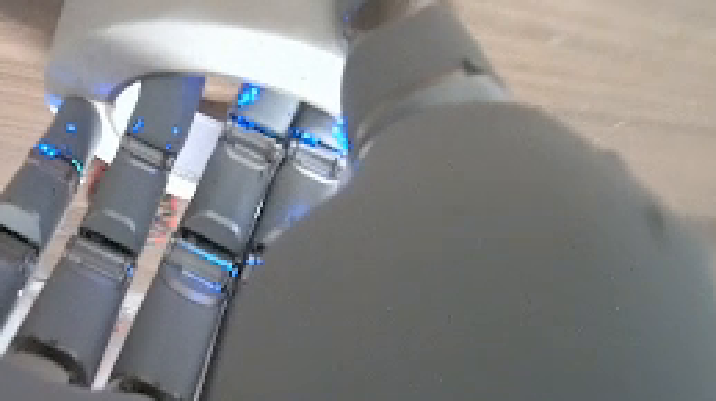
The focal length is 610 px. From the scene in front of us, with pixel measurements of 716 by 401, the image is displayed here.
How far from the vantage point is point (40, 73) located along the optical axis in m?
0.15

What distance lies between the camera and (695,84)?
17.2cm

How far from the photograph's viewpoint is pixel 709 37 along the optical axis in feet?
0.51

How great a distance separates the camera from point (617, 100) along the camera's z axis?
177mm

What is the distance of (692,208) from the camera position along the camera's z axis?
245mm

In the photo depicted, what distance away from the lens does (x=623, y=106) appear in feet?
0.59

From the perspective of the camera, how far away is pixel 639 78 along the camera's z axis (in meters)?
0.17

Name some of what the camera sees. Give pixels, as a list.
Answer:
- ring (197,6)
